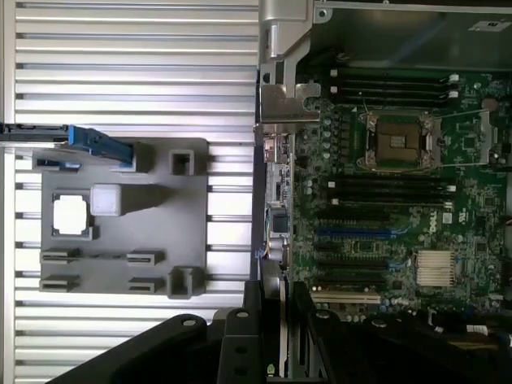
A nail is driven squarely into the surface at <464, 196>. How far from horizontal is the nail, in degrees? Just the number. 89
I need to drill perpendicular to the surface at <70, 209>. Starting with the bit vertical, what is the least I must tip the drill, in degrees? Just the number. 2
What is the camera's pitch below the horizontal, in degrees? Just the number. 90
